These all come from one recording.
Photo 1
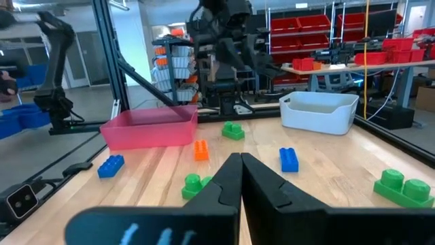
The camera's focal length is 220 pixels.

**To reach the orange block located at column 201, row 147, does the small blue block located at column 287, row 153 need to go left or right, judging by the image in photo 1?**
left

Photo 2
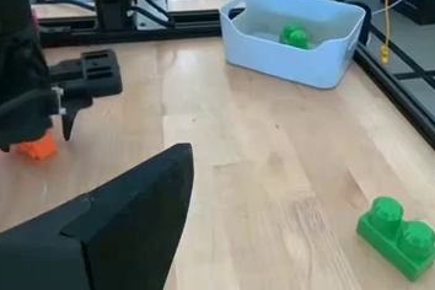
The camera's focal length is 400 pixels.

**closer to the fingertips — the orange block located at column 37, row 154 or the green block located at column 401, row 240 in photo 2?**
the green block

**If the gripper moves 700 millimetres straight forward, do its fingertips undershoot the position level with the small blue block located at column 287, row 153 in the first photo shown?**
no

